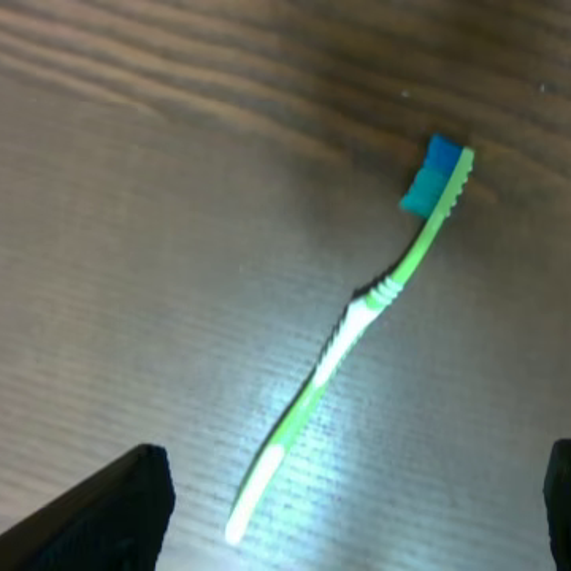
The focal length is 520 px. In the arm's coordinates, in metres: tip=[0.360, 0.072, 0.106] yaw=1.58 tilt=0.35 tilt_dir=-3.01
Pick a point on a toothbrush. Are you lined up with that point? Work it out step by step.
Toothbrush: at (444, 172)
Going straight down, the gripper lands at: (354, 337)
Error right in the picture: about 0.034 m
Error up in the picture: about 0.066 m
Picture right, in the arm's axes = (cos(yaw), sin(yaw)) = (cos(1.58), sin(1.58)) = (-0.009, 1.000)
Picture up, in the arm's axes = (-sin(yaw), cos(yaw)) = (-1.000, -0.009)
Move = error right * picture right + error up * picture up = 0.034 * (-0.009, 1.000) + 0.066 * (-1.000, -0.009) = (-0.066, 0.033) m
Goal = tip + move = (0.360, 0.072) + (-0.066, 0.033) = (0.294, 0.105) m
Length of the move = sqrt((-0.066)^2 + 0.033^2) = 0.074 m
Lined up (within 0.02 m)? 0.074 >= 0.02, so no
